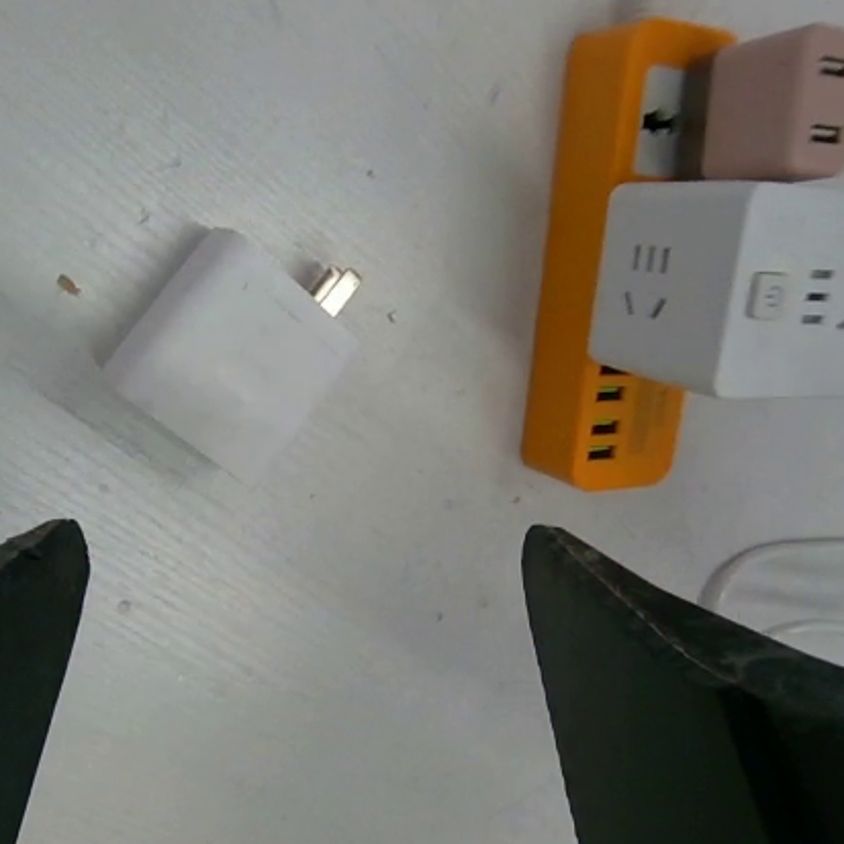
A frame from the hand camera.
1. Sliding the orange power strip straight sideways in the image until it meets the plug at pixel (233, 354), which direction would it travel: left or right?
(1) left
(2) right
1
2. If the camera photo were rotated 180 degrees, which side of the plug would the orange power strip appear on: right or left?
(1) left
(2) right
1
